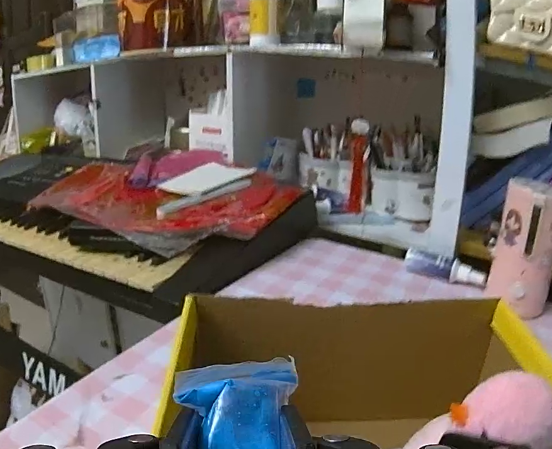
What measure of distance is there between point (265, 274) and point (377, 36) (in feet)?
1.178

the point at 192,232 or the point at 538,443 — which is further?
the point at 192,232

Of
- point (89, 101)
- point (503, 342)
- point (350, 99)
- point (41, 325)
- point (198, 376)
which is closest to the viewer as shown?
point (198, 376)

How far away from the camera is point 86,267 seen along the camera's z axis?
0.622 meters

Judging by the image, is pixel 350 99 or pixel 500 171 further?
pixel 350 99

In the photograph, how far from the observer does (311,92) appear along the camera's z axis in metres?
1.038

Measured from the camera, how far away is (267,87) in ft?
3.122

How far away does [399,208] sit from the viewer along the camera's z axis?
0.867 m

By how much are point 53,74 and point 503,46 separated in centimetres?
121.1

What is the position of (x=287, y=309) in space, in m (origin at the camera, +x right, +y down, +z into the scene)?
(0.008, 0.060, 0.329)

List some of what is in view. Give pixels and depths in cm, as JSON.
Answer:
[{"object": "plush bird", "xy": [508, 412], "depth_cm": 16.0}, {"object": "keyboard", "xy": [51, 241], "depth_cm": 70.7}, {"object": "small blue bag", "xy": [238, 431], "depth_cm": 12.4}, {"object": "yellow cardboard box", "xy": [342, 355], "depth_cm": 34.1}, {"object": "pink checked tablecloth", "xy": [342, 273], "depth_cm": 64.7}]

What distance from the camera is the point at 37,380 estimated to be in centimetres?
103.0

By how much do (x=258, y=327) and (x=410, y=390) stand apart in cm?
13.9

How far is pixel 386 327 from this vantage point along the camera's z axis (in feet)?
1.098

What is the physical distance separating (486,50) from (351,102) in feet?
1.438

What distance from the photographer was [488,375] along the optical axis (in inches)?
13.32

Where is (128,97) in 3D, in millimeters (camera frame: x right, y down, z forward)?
(-364, -331, 1126)

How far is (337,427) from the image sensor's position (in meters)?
0.358
